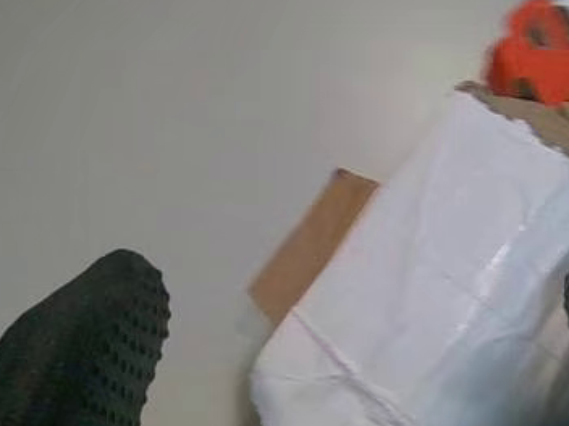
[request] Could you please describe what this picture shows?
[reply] A dark gripper finger is over a plain pale surface beside a crumpled white item, with flat brown pieces showing at its edges and a blurry orange-red object in the corner.
[request] Next, the distance between the white torn packet located at column 442, row 326 and the brown cardboard scrap located at column 311, row 238. (Unit: centimeters) Answer in JSON.
[reply] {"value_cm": 5.9}
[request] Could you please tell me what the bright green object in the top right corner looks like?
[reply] It's orange-red, not green.
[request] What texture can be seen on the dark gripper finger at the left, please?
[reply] Rows of small raised bumps
